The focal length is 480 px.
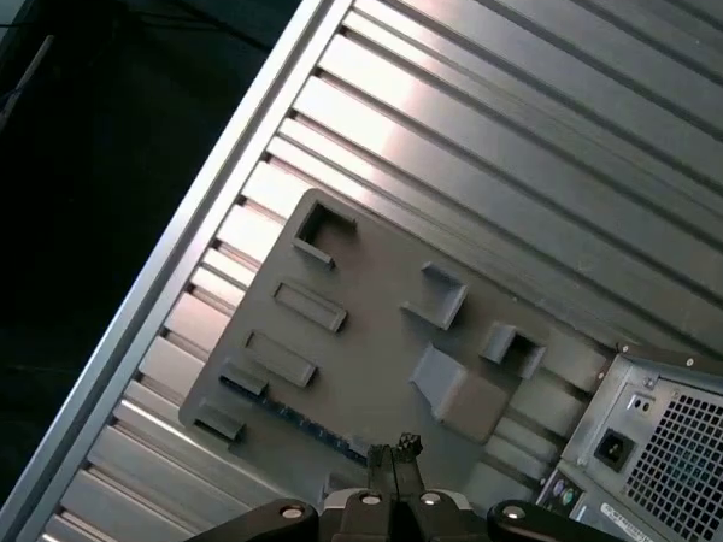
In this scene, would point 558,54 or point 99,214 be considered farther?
point 99,214

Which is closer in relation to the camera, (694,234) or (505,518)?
(505,518)

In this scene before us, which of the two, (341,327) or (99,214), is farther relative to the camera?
(99,214)

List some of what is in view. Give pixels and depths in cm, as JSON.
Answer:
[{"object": "ram", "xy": [301, 423], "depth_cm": 36.1}, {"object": "grey fixture", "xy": [375, 345], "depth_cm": 36.5}]

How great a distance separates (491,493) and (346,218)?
0.24 m

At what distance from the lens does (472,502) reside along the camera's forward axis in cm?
36.3

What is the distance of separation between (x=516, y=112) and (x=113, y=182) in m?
1.15

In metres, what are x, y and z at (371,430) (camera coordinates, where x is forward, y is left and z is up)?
(0.361, -0.008, -0.122)

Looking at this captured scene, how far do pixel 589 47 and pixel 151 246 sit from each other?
43.79 inches

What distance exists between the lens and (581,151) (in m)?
0.38

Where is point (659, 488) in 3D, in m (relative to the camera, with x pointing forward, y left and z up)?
(0.261, -0.166, -0.121)

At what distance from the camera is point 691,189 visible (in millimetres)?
377

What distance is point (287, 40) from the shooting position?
1.259ft

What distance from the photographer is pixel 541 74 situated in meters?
0.38

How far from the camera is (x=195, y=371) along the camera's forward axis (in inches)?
14.58

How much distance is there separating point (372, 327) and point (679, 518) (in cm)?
21.5

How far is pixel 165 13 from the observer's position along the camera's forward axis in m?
1.26

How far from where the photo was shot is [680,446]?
0.851ft
